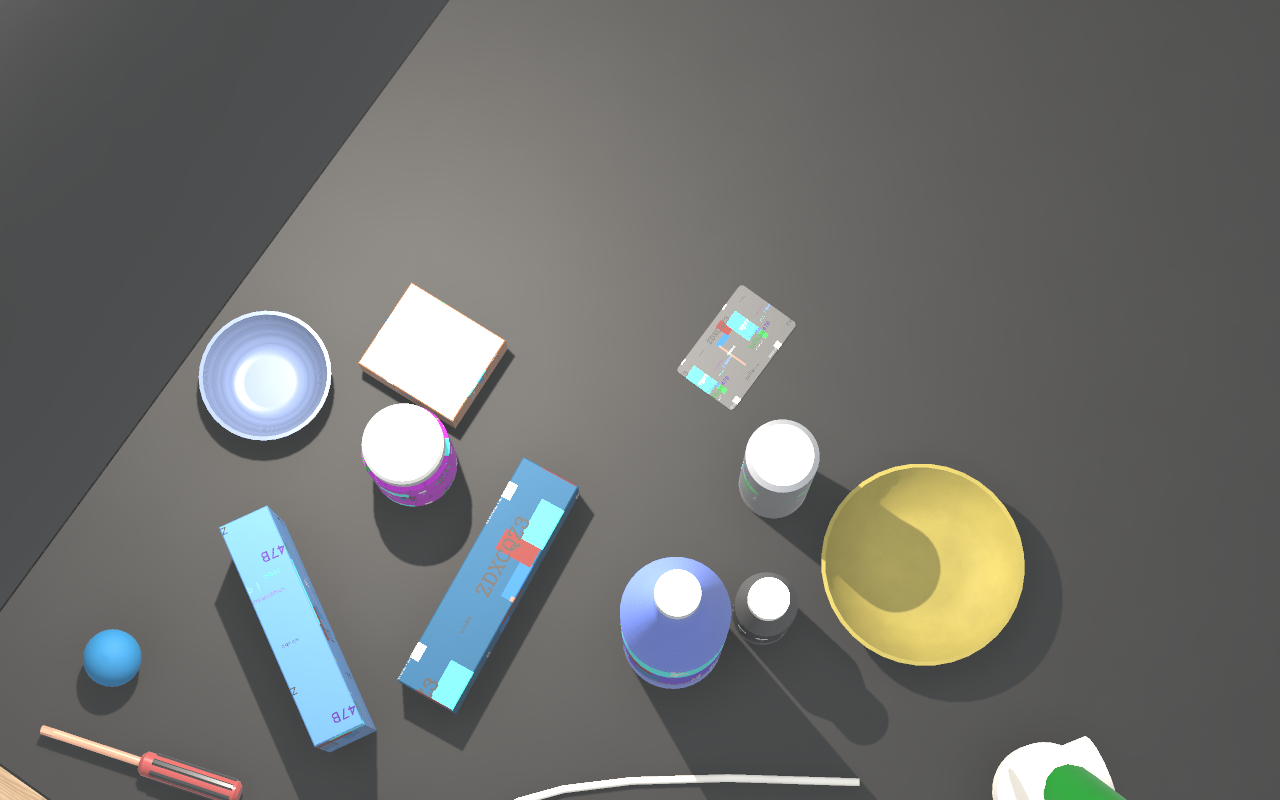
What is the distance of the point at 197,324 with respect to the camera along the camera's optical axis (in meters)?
2.318

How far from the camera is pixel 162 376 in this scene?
2.317 m

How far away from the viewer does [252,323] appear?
1.809m

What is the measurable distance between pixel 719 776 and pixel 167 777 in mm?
410

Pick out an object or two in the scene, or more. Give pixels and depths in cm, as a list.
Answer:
- jar [409, 454]: 171.3 cm
- can [778, 468]: 167.2 cm

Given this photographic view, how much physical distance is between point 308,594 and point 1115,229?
68.5 centimetres

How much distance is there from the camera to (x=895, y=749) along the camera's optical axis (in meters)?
1.766

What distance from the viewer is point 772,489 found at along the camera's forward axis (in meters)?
1.673

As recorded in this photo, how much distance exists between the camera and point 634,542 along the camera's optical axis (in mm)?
1797

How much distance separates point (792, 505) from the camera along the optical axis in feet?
5.740

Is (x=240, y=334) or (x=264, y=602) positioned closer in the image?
(x=264, y=602)

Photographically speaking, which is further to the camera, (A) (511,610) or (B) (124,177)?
(B) (124,177)

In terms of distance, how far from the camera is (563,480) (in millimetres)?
1769

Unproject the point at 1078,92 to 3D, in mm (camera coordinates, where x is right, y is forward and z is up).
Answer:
(348, 1866, 244)

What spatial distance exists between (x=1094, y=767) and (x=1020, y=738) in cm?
13.5

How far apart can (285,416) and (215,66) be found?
1.080 ft

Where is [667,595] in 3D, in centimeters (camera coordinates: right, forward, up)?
(1.7, 148.7, -12.3)

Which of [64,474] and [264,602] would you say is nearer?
[264,602]
